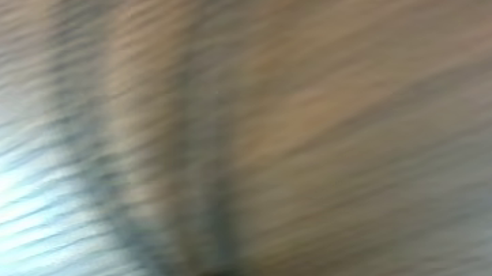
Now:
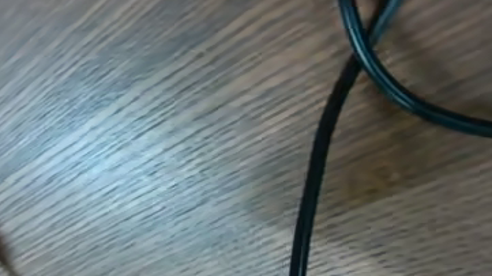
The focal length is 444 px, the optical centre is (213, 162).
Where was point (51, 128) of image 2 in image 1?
out of view
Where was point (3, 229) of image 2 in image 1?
out of view
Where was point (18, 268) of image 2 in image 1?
out of view
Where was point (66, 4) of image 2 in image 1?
out of view
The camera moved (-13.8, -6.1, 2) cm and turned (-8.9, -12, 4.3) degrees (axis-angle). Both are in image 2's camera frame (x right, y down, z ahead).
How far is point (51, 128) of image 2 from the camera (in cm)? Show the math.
Same point in image 1: out of view, so can't triangulate
Estimated depth ≈ 14.1 cm
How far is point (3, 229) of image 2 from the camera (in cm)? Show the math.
Same point in image 1: out of view, so can't triangulate
Estimated depth ≈ 16.2 cm
